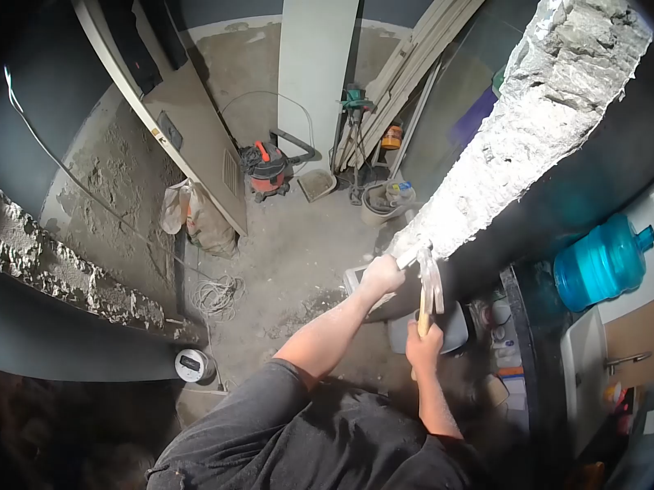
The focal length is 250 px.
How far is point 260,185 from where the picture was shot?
1.767m

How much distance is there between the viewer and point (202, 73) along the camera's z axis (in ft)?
3.929

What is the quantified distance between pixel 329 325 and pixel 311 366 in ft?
0.251

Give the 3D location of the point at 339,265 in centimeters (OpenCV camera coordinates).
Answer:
(8.7, 13.5, 168.8)

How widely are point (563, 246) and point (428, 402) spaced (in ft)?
2.628

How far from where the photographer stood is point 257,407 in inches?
9.42

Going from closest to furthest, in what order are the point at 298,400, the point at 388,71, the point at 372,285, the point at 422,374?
1. the point at 298,400
2. the point at 422,374
3. the point at 372,285
4. the point at 388,71

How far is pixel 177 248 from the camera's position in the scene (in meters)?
1.506

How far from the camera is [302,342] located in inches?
14.76

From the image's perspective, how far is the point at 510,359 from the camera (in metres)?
1.147

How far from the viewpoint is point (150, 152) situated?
1121mm

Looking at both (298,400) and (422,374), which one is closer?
(298,400)

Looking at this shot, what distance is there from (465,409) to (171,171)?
2.529 meters

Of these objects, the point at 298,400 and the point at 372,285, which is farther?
the point at 372,285

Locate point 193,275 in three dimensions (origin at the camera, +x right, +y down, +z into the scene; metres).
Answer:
(-0.916, 0.196, 1.539)

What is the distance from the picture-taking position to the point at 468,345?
142.3 centimetres

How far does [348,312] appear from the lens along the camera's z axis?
441 mm

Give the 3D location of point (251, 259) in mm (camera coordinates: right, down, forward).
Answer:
(-503, 91, 1615)

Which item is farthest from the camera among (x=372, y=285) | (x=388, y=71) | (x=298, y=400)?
(x=388, y=71)

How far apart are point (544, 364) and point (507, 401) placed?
2.862 ft

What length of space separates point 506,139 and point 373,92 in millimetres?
1587

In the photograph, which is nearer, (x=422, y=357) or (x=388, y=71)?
(x=422, y=357)

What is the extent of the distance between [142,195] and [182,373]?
0.967 m
